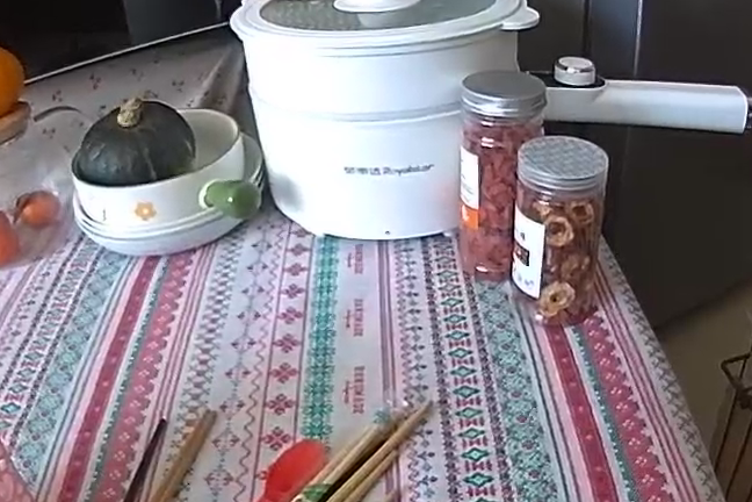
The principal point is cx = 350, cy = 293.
Question: Determine the 3D coordinates of the jar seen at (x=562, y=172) in the camera frame, defined as x forward, y left, z up, and express them in mm.
Answer: 409, -122, 95

